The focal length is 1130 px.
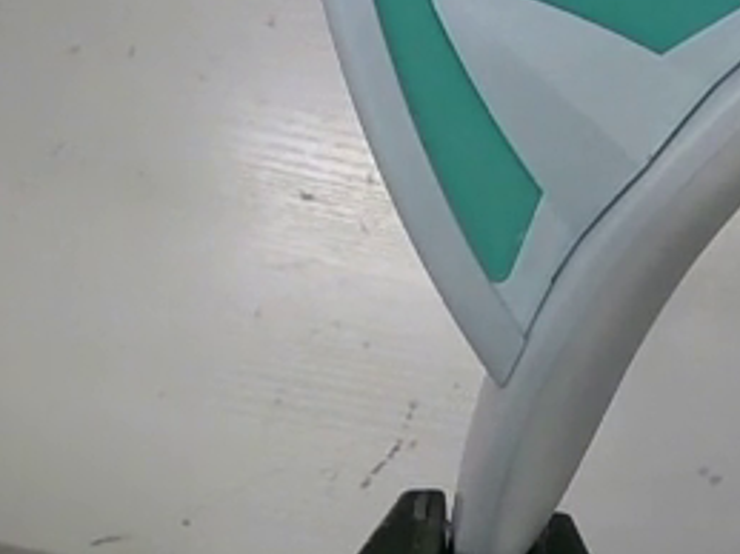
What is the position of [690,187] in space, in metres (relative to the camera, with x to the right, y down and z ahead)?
(0.032, -0.009, 0.112)

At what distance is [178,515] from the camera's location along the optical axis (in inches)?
18.03

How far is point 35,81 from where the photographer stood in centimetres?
47.8

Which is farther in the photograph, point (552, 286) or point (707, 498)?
point (707, 498)

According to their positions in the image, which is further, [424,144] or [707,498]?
[707,498]

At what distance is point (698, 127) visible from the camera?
0.110 meters

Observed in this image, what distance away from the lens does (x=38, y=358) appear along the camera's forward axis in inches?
18.65

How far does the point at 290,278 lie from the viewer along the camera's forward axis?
0.451 meters

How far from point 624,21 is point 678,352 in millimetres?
323

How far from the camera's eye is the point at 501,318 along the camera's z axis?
0.118 metres

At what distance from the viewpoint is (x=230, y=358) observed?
45.5 cm

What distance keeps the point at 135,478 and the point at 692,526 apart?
0.222 m

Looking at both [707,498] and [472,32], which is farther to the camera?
[707,498]

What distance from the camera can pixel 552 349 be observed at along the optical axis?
0.119m

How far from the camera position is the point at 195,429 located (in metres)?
0.458

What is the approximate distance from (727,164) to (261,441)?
0.357 metres

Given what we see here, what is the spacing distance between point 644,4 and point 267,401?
14.04 inches

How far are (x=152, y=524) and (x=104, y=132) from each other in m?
0.157

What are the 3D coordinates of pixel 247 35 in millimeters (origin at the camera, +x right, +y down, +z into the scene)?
(-46, -92, 459)

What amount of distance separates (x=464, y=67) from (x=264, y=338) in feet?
1.138

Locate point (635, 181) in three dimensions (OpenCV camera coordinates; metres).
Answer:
(0.027, -0.010, 0.112)
